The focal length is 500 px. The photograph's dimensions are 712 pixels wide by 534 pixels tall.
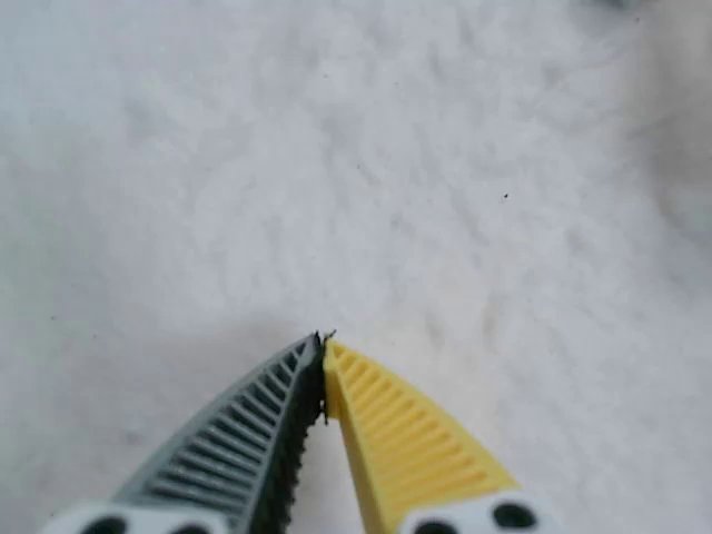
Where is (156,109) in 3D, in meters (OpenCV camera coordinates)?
(-0.069, -0.053, 0.174)

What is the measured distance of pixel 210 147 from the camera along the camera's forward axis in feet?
0.564

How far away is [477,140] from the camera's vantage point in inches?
6.31

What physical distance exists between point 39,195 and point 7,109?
0.035 metres

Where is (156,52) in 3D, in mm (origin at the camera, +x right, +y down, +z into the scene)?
(-71, -75, 178)

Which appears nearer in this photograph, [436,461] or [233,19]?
[436,461]

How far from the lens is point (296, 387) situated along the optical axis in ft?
0.359

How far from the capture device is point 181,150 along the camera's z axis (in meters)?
0.174

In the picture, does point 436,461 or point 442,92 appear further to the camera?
point 442,92

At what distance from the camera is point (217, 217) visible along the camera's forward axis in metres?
0.168

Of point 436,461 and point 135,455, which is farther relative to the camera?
point 135,455

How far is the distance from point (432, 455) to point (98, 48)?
0.575 ft

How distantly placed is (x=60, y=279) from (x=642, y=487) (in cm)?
19.1

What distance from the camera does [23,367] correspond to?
0.557 feet

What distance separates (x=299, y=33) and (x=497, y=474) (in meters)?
0.148

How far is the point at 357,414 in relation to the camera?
10.3cm

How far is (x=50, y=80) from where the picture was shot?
0.584 ft

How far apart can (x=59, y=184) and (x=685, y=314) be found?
20.2cm

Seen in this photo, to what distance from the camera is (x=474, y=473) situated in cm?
8.7

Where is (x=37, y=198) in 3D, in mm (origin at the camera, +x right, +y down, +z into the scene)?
(-110, -23, 174)

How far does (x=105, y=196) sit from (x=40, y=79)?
5.1cm
